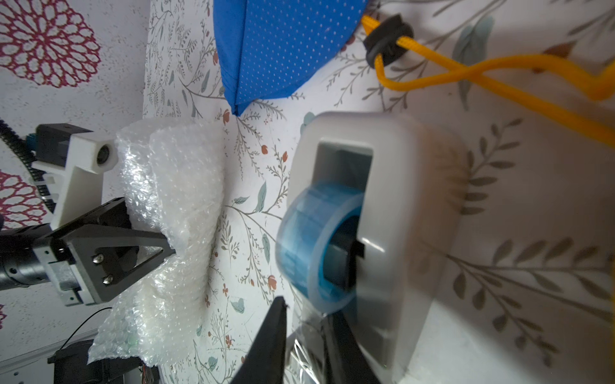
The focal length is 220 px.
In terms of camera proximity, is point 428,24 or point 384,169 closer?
point 384,169

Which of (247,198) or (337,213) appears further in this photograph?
(247,198)

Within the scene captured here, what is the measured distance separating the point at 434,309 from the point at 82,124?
75.1 cm

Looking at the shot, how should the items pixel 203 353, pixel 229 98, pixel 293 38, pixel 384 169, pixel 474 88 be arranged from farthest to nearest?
pixel 203 353
pixel 229 98
pixel 293 38
pixel 474 88
pixel 384 169

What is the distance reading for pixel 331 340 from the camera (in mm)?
82

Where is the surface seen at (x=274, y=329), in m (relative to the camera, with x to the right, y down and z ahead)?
(-0.011, 0.045, 0.073)

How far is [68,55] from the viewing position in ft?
1.520

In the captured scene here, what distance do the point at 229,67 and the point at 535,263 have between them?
0.200 m

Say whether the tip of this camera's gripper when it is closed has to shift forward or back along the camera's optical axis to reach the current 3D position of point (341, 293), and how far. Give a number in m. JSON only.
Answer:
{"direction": "back", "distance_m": 0.018}

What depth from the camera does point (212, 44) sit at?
25.8cm

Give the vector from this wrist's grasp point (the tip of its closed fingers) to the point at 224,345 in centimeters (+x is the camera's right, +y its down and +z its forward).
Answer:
(-9.0, 11.3, 14.4)

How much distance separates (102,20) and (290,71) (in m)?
0.615

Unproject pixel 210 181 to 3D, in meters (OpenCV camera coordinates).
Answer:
(-0.089, -0.006, 0.203)

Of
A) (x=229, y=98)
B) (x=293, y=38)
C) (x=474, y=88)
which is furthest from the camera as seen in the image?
(x=229, y=98)

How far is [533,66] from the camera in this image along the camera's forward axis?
7.5cm

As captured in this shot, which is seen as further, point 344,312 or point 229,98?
point 229,98

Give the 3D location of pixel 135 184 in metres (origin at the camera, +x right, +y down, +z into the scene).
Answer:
(-0.143, -0.003, 0.182)

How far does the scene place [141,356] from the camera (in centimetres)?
22.7

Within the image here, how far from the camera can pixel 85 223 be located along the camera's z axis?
0.198 m

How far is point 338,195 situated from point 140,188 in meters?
0.186

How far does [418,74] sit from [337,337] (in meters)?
0.110

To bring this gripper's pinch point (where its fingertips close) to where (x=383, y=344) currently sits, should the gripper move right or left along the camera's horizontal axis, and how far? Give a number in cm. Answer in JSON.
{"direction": "right", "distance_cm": 2.8}

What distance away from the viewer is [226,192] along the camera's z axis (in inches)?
9.22

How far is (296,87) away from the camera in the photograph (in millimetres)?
156

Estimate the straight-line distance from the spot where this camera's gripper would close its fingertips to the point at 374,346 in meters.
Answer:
0.030

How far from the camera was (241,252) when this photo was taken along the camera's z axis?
214 mm

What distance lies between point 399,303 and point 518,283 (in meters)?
0.049
